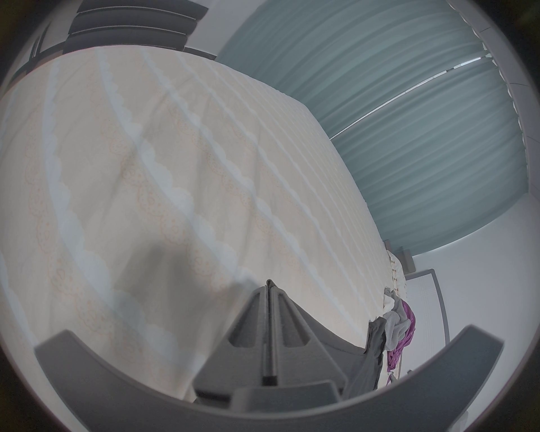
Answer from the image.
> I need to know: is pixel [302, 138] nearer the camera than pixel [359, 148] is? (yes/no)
Yes.
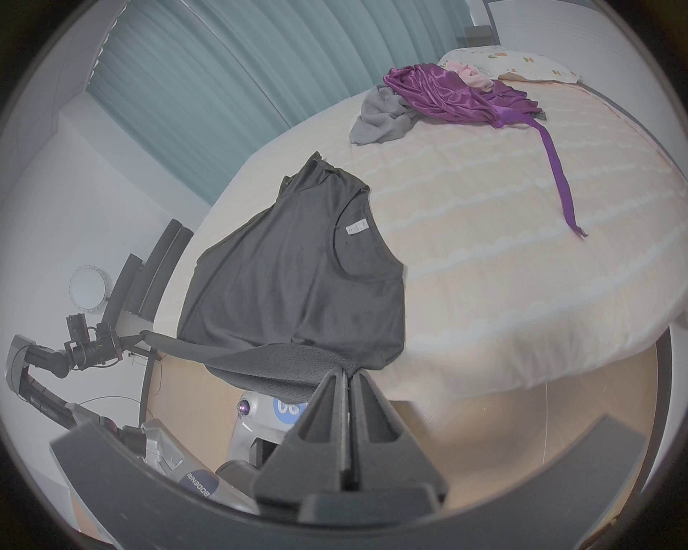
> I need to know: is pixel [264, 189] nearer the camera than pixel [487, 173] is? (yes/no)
No.
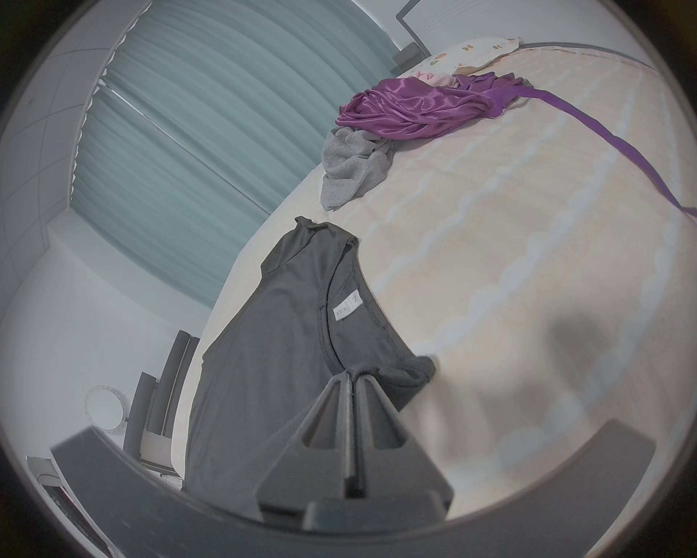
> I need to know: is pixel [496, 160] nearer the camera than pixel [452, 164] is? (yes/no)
Yes.
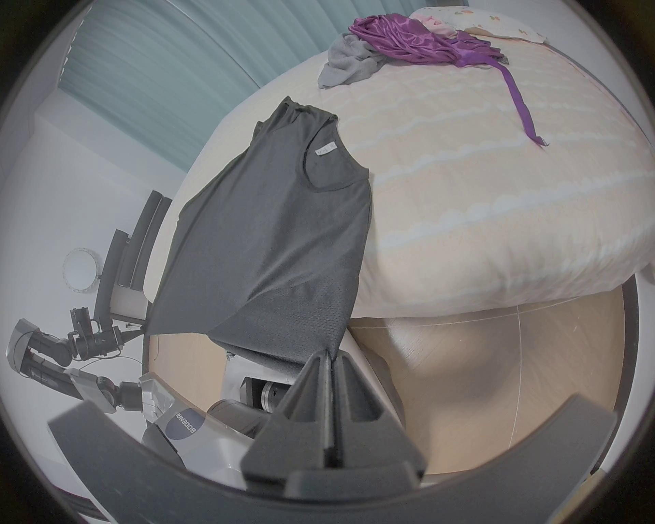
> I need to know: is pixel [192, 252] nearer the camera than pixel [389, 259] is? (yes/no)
No.
